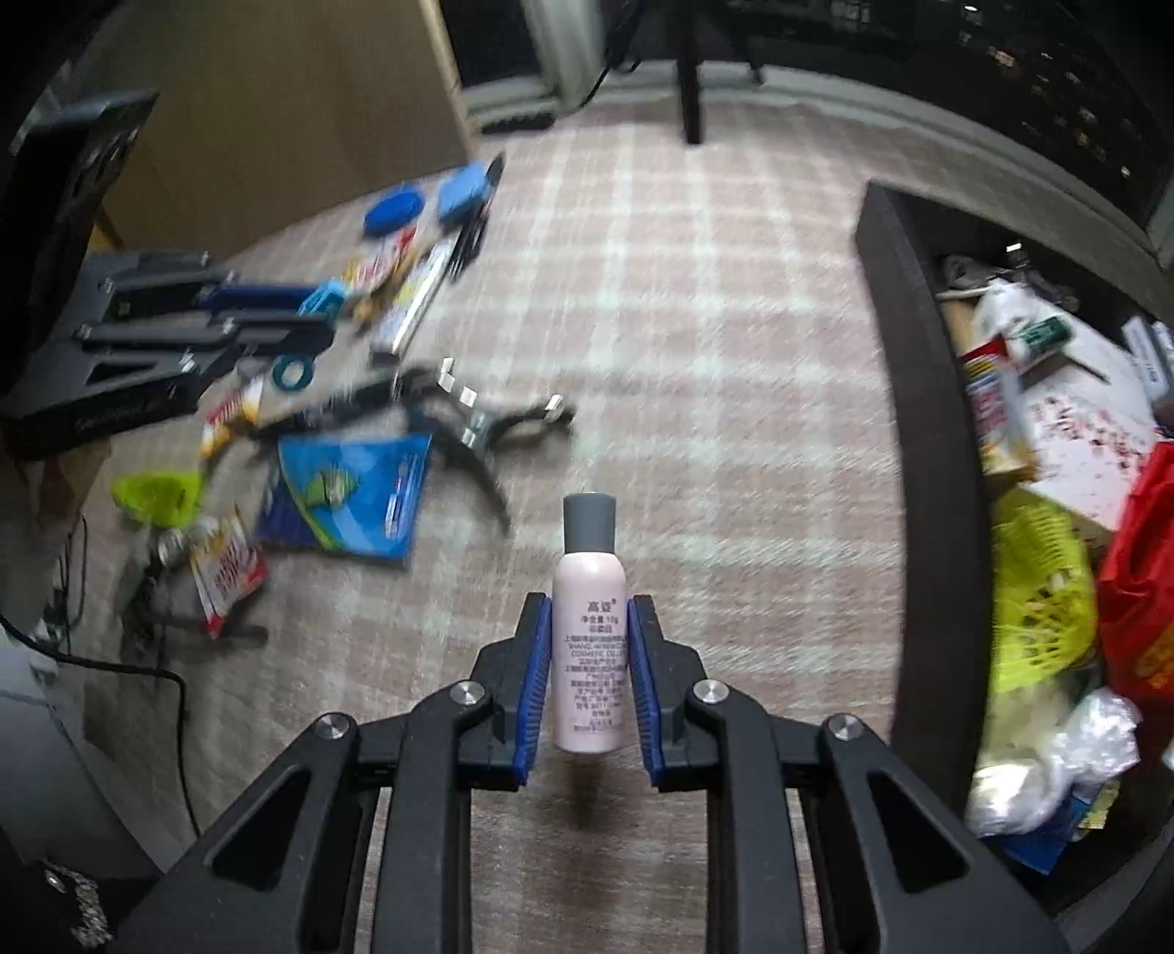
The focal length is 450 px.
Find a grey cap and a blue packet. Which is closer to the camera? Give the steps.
Grey cap: pixel (588, 514), depth ~ 12.5 cm
Blue packet: pixel (336, 494), depth ~ 22.0 cm
Comparison: 12.5 < 22.0
Closer to the camera: grey cap
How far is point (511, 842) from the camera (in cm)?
15.1
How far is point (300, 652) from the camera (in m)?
0.200
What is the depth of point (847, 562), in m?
0.168
